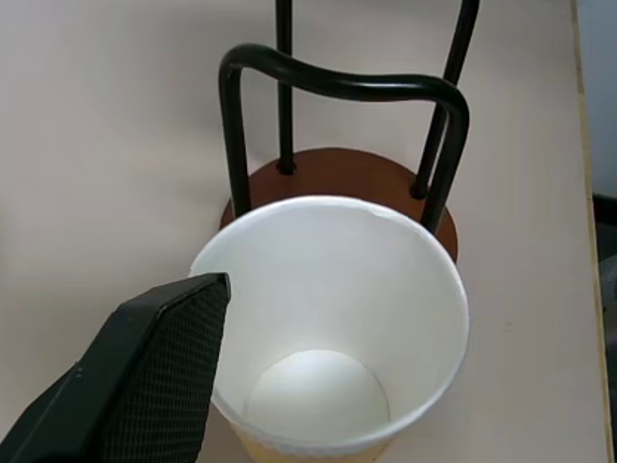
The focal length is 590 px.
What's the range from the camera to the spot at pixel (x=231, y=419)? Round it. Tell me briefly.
Maybe 13 cm.

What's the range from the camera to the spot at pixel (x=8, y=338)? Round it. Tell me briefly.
Maybe 24 cm.

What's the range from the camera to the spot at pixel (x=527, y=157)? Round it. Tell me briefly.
Maybe 31 cm.

